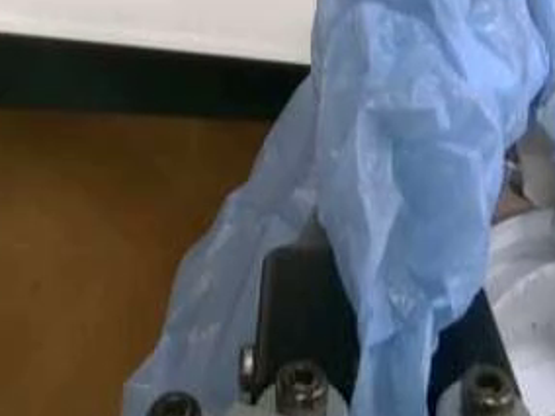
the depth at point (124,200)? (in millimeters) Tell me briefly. In this image, the depth of point (124,200) is roughly 1066 millimetres.
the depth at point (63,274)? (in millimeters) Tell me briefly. In this image, the depth of point (63,274) is roughly 975 millimetres.
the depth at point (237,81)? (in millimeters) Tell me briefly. In this image, the depth of point (237,81) is roughly 213 millimetres.
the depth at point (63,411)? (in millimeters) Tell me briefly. In this image, the depth of point (63,411) is roughly 890 millimetres.
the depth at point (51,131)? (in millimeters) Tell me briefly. In this image, the depth of point (51,131) is roughly 1059 millimetres.
